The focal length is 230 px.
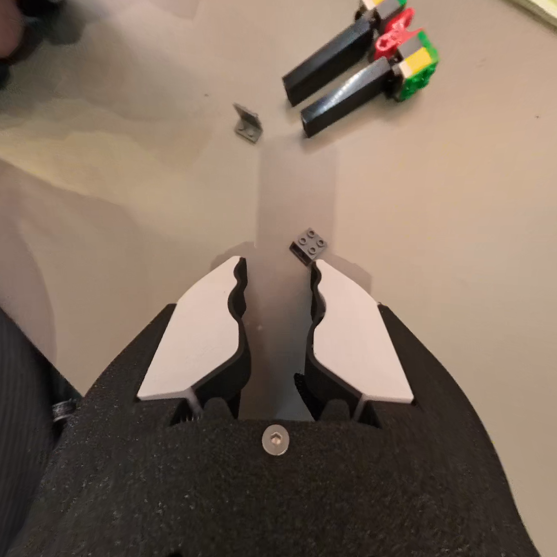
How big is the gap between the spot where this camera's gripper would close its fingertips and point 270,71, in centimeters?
12.1

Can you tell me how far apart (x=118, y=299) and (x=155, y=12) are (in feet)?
0.650

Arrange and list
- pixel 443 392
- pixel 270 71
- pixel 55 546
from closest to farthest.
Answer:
pixel 55 546 → pixel 443 392 → pixel 270 71

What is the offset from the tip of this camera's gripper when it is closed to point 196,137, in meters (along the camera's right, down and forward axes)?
(-0.055, -0.085, 0.014)

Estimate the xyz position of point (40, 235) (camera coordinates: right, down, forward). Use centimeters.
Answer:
(-18.5, -3.3, 18.2)

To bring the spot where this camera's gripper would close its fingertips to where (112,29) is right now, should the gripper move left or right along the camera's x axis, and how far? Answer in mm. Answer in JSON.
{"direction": "left", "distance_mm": 116}

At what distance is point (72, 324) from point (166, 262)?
9.3cm

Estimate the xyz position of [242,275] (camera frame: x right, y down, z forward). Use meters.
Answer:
(-0.019, -0.002, 0.126)

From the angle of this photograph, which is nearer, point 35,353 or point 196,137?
point 196,137

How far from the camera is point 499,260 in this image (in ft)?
0.429

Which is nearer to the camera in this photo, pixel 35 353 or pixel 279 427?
pixel 279 427

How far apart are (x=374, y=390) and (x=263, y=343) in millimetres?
101

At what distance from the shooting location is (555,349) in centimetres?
12.8

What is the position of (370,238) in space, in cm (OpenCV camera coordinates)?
(5.6, -2.5, 14.2)

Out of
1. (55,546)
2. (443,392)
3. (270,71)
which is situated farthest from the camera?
(270,71)

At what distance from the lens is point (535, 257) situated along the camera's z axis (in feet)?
0.419

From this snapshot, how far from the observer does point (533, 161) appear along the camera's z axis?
126 millimetres

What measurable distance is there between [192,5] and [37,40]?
0.124 meters

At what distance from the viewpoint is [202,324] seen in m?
0.083

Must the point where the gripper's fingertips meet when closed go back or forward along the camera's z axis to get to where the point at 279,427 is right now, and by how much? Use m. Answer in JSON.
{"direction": "back", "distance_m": 0.091}

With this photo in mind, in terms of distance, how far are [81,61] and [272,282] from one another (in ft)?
0.693

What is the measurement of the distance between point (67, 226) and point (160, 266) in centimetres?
8.3

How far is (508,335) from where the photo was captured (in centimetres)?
13.2

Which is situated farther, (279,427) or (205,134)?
(205,134)

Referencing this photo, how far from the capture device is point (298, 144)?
0.147 metres

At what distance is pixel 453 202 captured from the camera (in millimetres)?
133

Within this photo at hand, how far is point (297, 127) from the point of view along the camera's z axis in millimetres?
146
